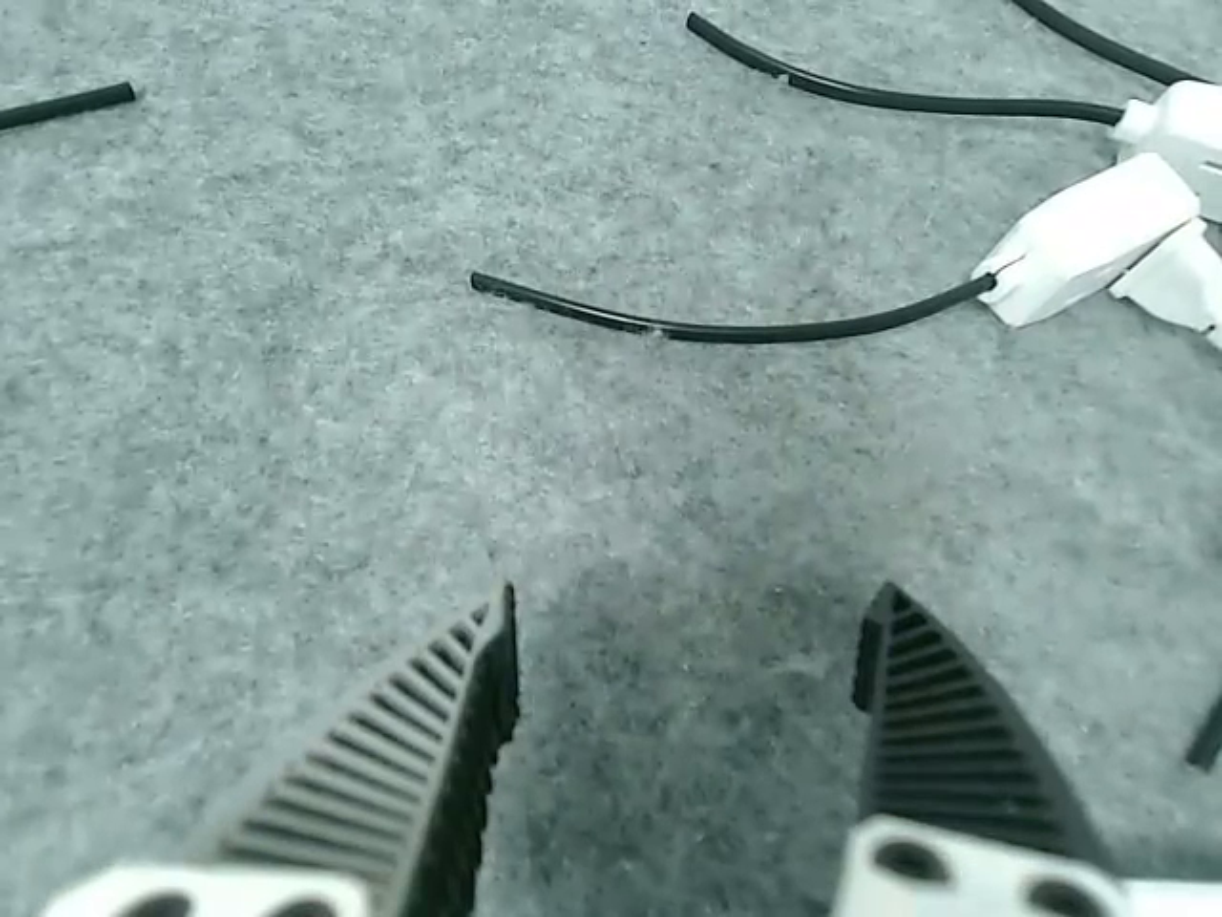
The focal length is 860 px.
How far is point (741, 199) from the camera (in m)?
0.23
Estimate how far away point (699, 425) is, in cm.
19.8
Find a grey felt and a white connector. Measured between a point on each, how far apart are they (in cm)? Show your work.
Grey felt: pixel (287, 447), depth ≈ 18.4 cm
White connector: pixel (1093, 230), depth ≈ 20.4 cm
Offset in the image plane ≈ 19.0 cm
Depth offset = 20.4 − 18.4 = 2.0 cm
Distance = √(offset in the image plane² + depth offset²) = √(19.0² + 2.0²) = 19.1 cm
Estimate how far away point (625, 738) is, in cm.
16.6
